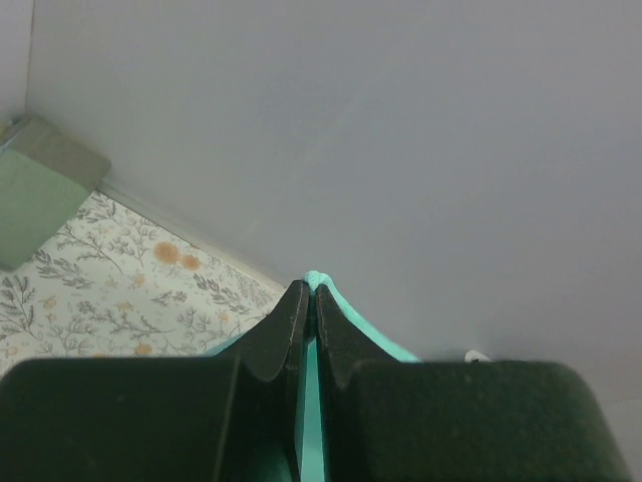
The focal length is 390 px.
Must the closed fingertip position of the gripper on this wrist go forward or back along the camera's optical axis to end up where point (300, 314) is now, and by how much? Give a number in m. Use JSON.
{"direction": "back", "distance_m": 0.041}

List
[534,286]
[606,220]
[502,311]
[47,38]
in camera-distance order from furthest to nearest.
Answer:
[502,311], [534,286], [606,220], [47,38]

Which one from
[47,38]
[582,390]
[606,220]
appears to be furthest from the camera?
[606,220]

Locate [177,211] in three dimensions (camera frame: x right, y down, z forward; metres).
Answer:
(-0.229, -0.056, 0.662)

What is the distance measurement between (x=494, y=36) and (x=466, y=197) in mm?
208

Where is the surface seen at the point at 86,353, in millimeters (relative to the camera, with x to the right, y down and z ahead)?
(-282, 136, 486)

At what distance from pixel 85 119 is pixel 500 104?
56.6 cm

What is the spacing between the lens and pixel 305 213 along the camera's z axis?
619 millimetres

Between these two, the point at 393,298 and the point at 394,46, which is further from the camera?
the point at 393,298

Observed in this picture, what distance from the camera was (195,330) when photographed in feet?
1.913

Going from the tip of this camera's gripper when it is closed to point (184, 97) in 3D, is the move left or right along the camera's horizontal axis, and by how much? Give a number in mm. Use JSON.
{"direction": "left", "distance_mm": 170}

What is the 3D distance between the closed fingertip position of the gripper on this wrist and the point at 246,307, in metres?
0.525

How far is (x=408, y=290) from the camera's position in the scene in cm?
69.7

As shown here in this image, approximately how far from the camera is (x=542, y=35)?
1.321 ft

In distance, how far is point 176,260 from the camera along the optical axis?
62.8 centimetres

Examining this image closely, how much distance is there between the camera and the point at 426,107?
474mm

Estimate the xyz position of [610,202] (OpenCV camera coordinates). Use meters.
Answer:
(0.393, -0.056, 0.514)

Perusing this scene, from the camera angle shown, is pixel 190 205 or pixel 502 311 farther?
pixel 502 311

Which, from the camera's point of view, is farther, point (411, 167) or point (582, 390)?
point (411, 167)

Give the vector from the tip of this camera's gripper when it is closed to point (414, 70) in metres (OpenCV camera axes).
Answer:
(0.118, -0.217, 0.298)

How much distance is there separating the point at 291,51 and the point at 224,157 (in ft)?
0.607

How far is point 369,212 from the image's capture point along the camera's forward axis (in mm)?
596

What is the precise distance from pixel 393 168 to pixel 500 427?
0.530 meters

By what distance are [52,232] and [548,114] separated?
25.61 inches

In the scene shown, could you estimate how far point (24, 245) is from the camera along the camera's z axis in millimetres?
498

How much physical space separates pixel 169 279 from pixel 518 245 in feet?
1.749

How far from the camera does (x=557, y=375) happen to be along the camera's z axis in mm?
33
